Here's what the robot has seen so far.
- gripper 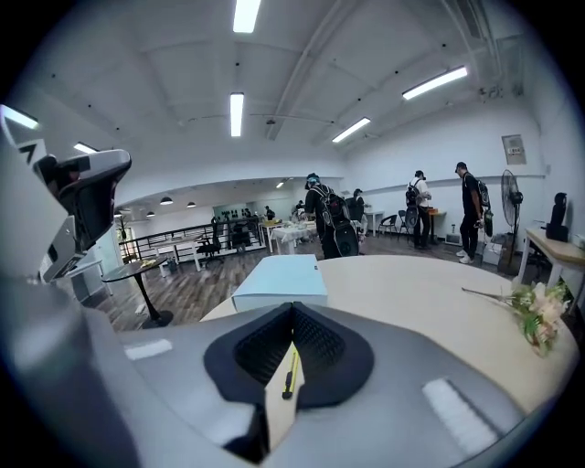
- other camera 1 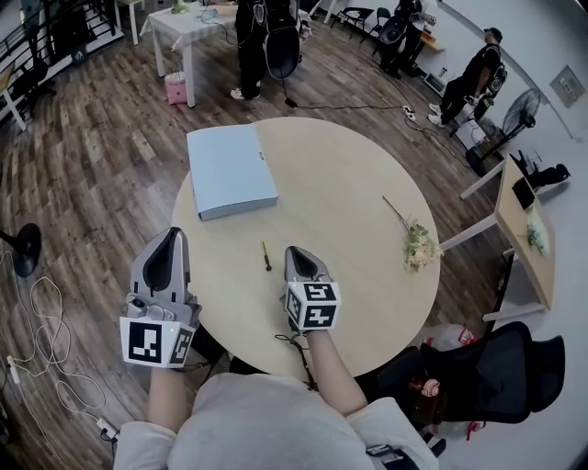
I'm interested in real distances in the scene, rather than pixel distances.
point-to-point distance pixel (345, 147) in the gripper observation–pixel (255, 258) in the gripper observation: 500 centimetres.
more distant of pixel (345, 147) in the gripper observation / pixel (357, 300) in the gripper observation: Pixel (345, 147) in the gripper observation.
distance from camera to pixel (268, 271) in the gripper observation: 45 centimetres.
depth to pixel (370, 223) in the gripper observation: 466 centimetres.
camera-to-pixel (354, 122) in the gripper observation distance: 301 centimetres.
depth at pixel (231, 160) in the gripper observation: 360 centimetres.
